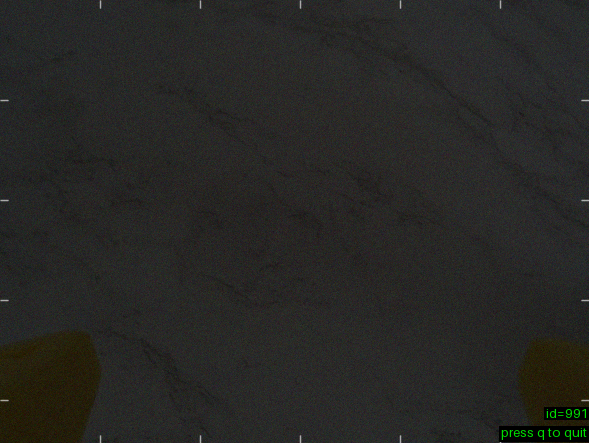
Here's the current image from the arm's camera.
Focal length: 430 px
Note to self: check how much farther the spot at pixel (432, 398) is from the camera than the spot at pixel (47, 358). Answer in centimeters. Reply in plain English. The offset in depth of the spot at pixel (432, 398) relative to the spot at pixel (47, 358) is 19.6 cm.
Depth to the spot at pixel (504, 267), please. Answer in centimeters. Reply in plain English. The camera is separated from the spot at pixel (504, 267) by 31.3 cm.
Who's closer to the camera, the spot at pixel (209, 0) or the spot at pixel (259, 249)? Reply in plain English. For the spot at pixel (209, 0) versus the spot at pixel (259, 249), closer to the camera is the spot at pixel (259, 249).
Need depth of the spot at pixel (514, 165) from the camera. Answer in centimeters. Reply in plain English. Relative to the camera, the spot at pixel (514, 165) sits at a depth of 34.9 cm.
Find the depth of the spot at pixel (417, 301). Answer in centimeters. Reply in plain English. The camera's distance to the spot at pixel (417, 301) comes out to 29.1 cm.
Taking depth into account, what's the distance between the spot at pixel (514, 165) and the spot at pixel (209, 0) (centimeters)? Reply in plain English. Measured point to point, the spot at pixel (514, 165) and the spot at pixel (209, 0) are 28.4 cm apart.
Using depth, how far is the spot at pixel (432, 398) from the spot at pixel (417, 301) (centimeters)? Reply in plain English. The segment joining the spot at pixel (432, 398) and the spot at pixel (417, 301) has a length of 6.2 cm.
